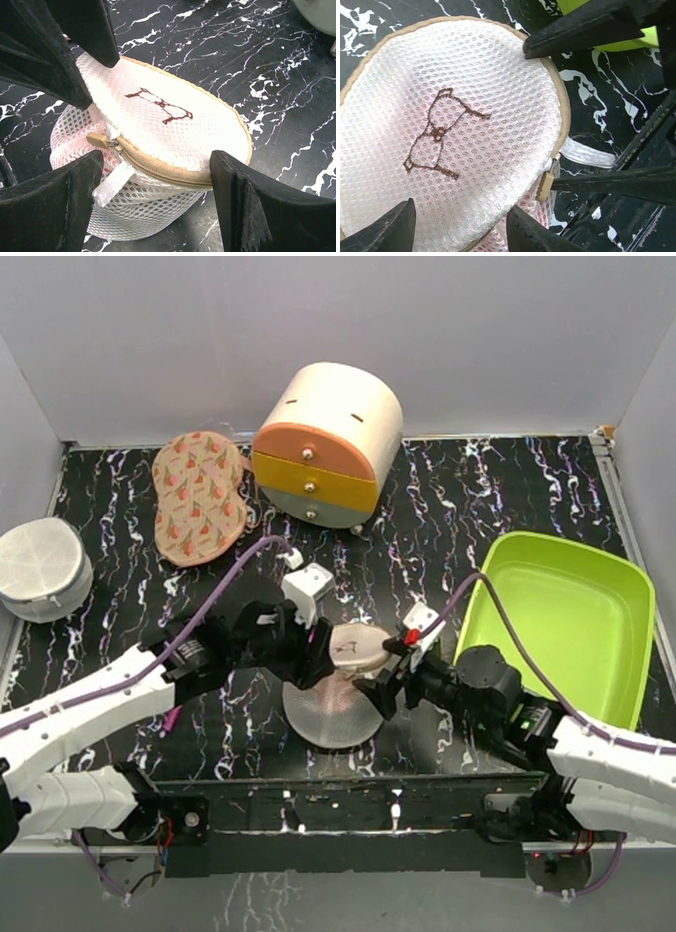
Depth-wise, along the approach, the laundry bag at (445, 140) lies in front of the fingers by 42mm.
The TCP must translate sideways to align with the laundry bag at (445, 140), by 9mm left.
